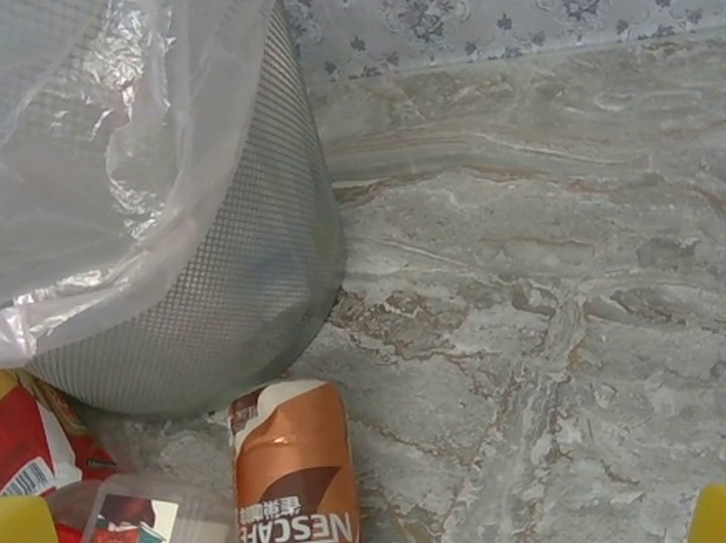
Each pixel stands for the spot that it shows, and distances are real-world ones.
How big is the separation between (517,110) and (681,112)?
10.9cm

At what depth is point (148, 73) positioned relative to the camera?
0.181 meters

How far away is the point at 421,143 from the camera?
46.5 cm

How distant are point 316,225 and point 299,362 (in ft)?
0.286

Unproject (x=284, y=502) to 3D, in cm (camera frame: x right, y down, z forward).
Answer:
(-3.4, 9.9, 27.8)

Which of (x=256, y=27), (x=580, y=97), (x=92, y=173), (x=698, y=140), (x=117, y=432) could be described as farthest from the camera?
(x=580, y=97)

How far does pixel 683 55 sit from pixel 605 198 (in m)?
0.144

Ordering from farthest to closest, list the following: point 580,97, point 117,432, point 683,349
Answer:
point 580,97 → point 117,432 → point 683,349

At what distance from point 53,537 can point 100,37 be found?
0.128 m

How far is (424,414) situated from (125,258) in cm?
19.5

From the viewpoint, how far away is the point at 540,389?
345 mm

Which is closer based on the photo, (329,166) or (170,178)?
(170,178)

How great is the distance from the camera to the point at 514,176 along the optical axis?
431mm

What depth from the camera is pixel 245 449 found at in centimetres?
29.6

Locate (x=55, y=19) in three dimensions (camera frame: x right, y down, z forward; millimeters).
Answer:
(-77, -63, 163)

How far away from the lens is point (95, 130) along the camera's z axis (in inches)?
7.17

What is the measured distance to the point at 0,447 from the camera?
0.315 metres

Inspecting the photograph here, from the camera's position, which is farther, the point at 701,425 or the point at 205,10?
the point at 701,425

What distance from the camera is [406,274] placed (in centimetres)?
40.4

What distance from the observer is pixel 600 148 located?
429mm

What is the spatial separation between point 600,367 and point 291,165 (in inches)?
7.63

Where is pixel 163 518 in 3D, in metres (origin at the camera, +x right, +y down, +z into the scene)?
(-0.085, 0.106, 0.275)

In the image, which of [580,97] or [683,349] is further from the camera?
[580,97]
